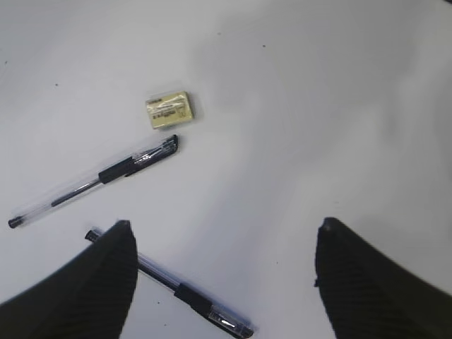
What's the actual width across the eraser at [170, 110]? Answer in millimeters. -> Best guess: 33 mm.
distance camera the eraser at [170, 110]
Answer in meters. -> It's roughly 0.26 m from the lens.
